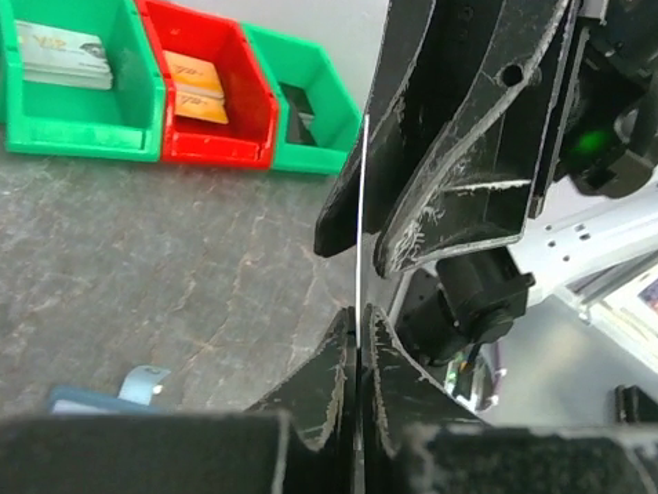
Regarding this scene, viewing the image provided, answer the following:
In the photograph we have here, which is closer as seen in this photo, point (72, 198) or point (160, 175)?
point (72, 198)

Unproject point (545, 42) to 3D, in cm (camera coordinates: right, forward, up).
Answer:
(7.3, 17.6, 6.9)

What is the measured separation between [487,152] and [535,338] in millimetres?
572

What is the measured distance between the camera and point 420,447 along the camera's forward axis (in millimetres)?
33

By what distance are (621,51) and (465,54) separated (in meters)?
0.098

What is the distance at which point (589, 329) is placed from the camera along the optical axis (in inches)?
31.07

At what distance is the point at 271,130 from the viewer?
57.1 cm

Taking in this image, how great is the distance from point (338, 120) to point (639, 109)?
414 millimetres

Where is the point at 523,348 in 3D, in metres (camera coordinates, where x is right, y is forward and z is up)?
(0.249, 0.675, -0.130)

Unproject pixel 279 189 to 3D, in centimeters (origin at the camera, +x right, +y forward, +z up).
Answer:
(-5.5, 61.8, 6.4)

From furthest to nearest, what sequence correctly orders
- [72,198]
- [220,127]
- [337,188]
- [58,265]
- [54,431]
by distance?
[220,127]
[72,198]
[58,265]
[337,188]
[54,431]

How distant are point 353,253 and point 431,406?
1.762 ft

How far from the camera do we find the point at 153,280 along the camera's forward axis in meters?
0.465

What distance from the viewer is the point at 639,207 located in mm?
471

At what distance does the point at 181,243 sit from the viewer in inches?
19.79

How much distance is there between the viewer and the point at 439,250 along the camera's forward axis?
0.609ft

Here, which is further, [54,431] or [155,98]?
[155,98]

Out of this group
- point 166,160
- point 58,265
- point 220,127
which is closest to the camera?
point 58,265

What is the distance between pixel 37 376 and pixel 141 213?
17.4 centimetres

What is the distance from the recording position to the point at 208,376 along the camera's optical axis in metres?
0.438

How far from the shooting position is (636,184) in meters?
0.314

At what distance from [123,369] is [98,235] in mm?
121

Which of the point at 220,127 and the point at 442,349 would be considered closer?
the point at 442,349
